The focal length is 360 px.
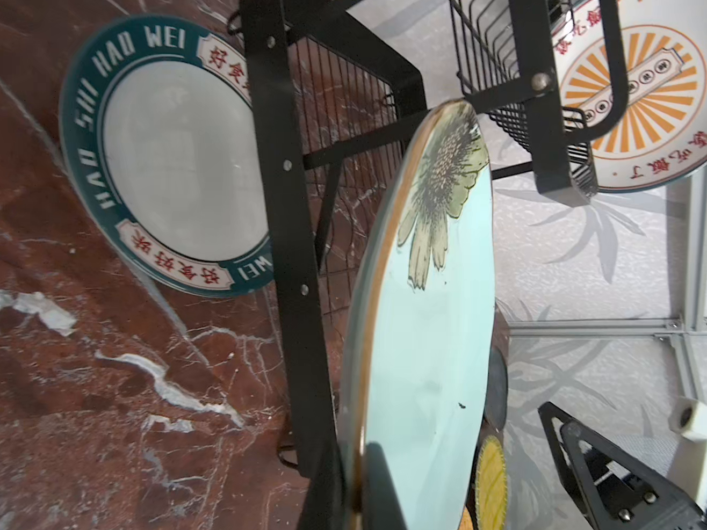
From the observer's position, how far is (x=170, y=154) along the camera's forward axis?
27.2 cm

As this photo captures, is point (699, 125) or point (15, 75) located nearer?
point (15, 75)

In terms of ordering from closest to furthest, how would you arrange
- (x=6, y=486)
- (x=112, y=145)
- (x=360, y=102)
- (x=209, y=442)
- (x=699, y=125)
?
(x=6, y=486), (x=112, y=145), (x=209, y=442), (x=699, y=125), (x=360, y=102)

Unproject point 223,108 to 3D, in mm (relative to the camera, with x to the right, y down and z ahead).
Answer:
(-113, -128, 313)

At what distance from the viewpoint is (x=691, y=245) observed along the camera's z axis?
2.044ft

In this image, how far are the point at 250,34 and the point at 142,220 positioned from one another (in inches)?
6.99

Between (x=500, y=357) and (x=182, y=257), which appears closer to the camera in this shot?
(x=182, y=257)

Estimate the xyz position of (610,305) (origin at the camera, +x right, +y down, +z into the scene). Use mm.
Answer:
(619, 90, 864)

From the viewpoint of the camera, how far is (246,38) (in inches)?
12.28

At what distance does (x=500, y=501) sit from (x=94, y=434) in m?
0.77

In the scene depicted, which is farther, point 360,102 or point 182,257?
point 360,102

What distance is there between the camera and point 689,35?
13.00 inches

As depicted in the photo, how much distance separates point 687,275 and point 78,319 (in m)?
0.92

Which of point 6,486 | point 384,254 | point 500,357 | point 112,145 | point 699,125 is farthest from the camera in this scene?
point 500,357

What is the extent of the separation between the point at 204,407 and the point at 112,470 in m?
0.07

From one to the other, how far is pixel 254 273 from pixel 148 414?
0.393 feet

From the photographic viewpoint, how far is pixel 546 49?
0.19 m

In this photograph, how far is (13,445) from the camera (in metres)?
0.20

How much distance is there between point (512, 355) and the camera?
1008mm

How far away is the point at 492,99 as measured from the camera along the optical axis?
0.20 metres

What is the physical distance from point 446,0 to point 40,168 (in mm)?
493

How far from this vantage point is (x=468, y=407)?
0.19m

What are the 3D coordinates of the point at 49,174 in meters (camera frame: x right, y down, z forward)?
(-0.183, -0.051, 0.219)
